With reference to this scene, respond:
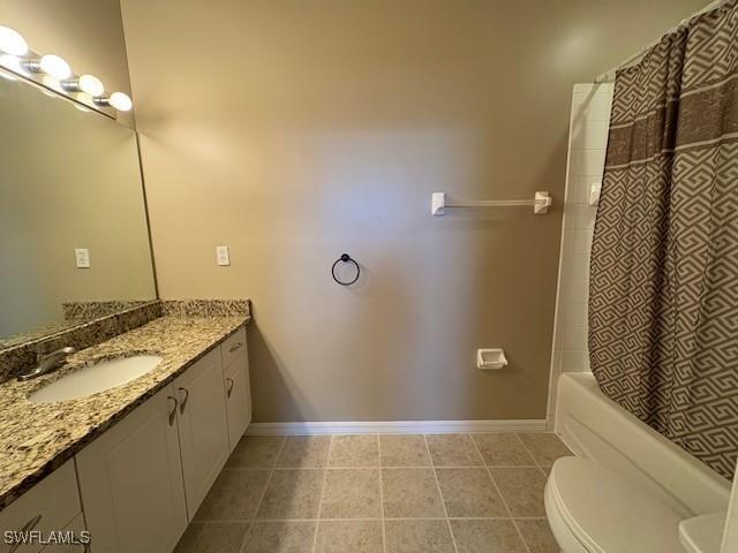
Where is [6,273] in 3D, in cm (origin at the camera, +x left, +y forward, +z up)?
(139, 107, 1)

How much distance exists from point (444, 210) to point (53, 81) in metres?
1.94

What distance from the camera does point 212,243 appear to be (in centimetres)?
169

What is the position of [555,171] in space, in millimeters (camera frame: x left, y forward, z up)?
(-1090, 1631, 617)

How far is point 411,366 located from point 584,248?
1279 mm

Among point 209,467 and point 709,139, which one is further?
point 209,467

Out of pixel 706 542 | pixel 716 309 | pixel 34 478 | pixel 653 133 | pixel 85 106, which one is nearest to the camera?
pixel 34 478

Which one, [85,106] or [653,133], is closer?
[653,133]

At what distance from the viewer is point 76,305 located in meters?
1.29

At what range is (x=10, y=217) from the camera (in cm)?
108

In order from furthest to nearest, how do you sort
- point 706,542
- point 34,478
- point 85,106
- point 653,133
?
point 85,106, point 653,133, point 706,542, point 34,478

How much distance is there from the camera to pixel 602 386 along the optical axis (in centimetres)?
145

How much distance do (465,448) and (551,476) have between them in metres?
0.73

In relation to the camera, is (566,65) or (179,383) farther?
(566,65)

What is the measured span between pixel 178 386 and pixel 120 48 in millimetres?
1830

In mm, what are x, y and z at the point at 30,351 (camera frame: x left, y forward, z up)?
(1317, 1085, -294)

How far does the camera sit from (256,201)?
165cm

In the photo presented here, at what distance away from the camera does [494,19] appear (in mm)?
1514

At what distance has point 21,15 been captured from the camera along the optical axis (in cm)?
113

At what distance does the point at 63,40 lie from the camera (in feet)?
4.21

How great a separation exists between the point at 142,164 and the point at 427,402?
7.43 feet

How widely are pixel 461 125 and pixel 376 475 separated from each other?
202 centimetres

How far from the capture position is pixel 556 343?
177cm
